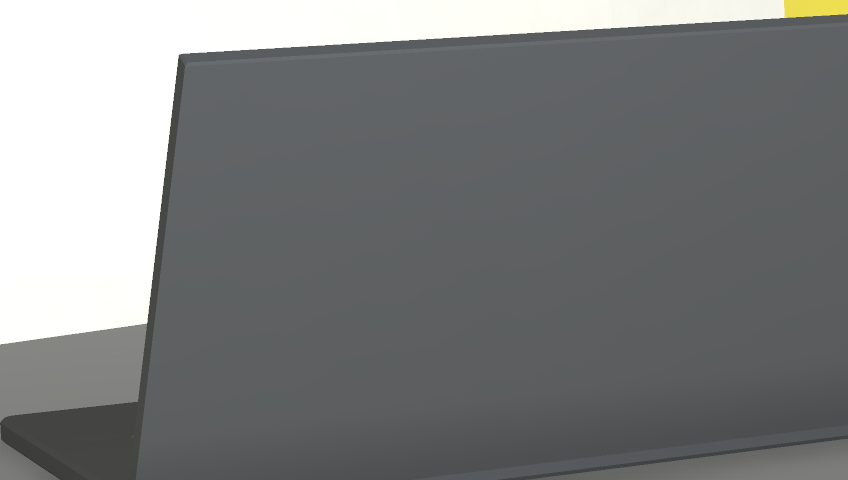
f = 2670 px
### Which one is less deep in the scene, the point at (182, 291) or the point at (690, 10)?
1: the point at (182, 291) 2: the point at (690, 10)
1: the point at (182, 291)

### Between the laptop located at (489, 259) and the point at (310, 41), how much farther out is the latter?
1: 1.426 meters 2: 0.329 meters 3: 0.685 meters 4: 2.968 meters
4: 2.968 meters

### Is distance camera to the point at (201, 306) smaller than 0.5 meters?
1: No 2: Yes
1: No

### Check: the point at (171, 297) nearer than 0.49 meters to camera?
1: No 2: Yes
1: No

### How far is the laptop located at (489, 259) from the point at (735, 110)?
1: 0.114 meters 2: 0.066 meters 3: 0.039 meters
1: 0.114 meters

